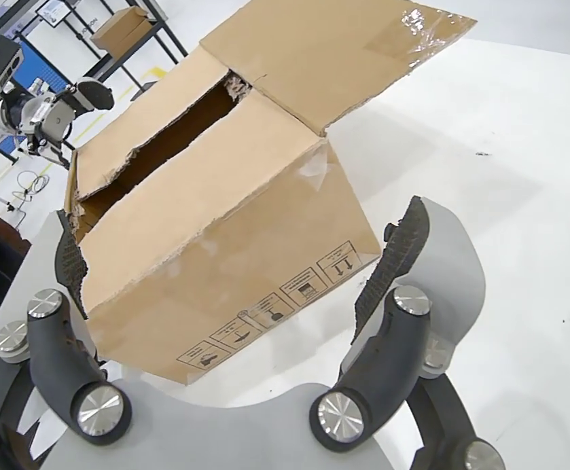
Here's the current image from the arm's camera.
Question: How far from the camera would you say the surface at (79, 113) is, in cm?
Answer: 43.3 cm.

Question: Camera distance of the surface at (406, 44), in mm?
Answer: 206 mm.

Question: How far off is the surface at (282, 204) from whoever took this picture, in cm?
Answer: 23.3 cm.

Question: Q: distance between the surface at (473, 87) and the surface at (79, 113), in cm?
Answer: 52.5 cm.

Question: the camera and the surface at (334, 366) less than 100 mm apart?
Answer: No.

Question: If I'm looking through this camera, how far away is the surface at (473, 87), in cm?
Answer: 35.8 cm.

